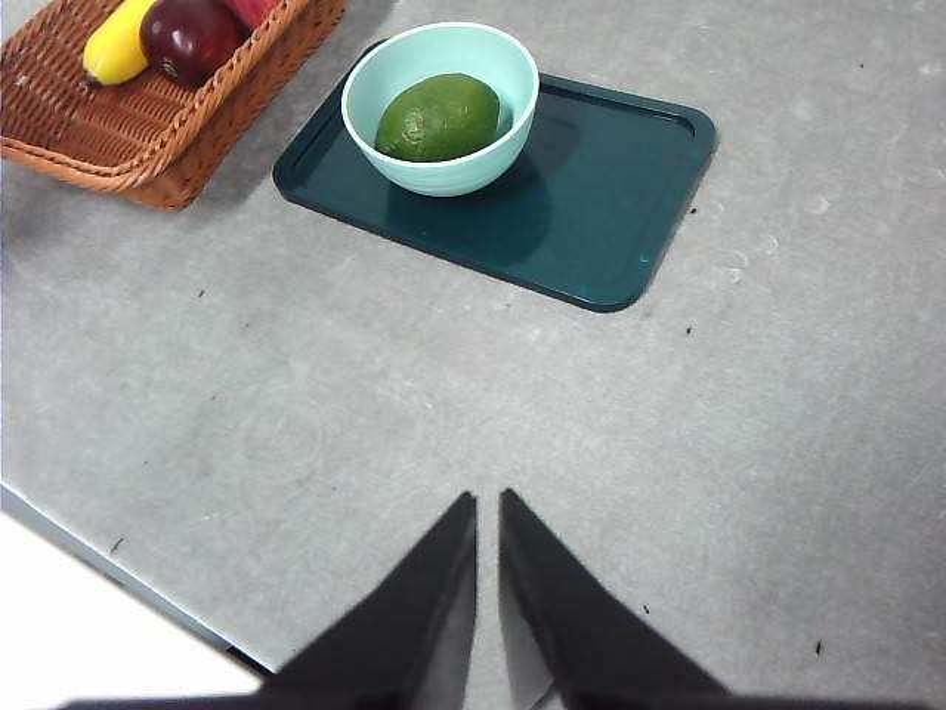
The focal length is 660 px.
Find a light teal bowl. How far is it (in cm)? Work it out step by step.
Pixel: (484, 52)
Opposite edges: (345, 88), (529, 125)
Size in pixels = sqrt((529 - 345)^2 + (125 - 88)^2) = 188 px
Actual size: about 11.3 cm
Distance from the camera = focal length * actual size / size in pixels = 660 * 11.3 / 188 = 39.7 cm
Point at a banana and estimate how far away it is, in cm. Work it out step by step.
Pixel: (113, 58)
Opposite edges: (89, 38), (139, 44)
Size in pixels = sqrt((139 - 89)^2 + (44 - 38)^2) = 50 px
Actual size: about 3.5 cm
Distance from the camera = focal length * actual size / size in pixels = 660 * 3.5 / 50 = 46.2 cm
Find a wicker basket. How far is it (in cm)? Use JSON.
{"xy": [90, 148], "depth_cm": 48.8}
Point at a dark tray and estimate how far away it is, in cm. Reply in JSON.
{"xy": [577, 222], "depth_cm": 41.2}
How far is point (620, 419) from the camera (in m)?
0.35
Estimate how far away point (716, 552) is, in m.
0.32
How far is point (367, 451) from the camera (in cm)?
36.1
